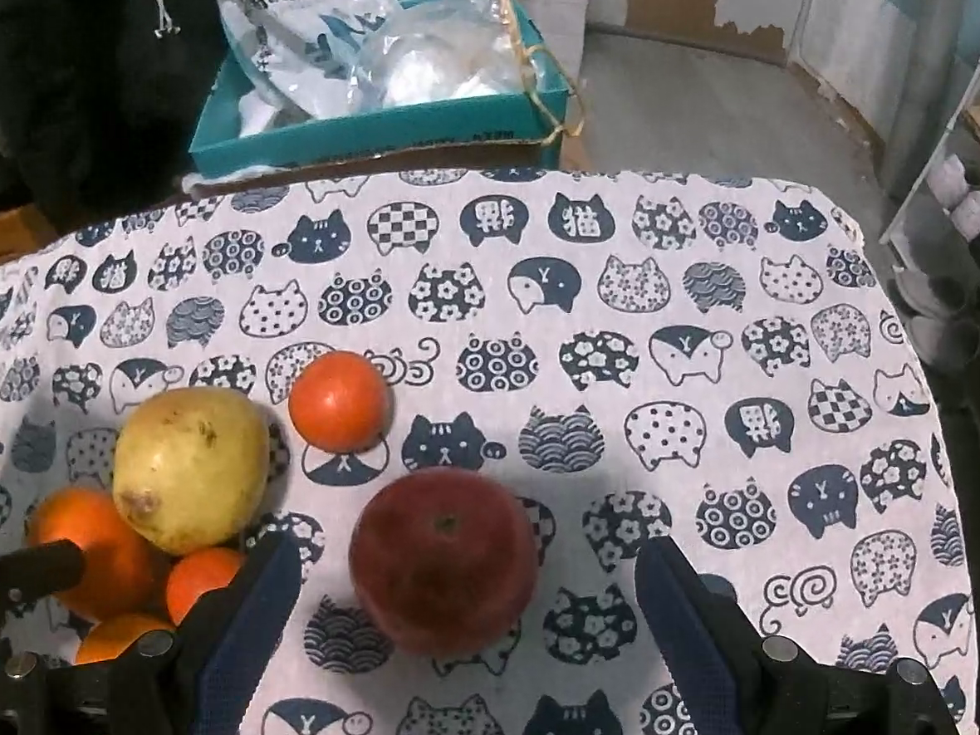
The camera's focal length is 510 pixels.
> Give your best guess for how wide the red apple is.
6.5 cm.
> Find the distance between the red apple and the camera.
15.9 cm.
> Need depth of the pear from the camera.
17.6 cm.
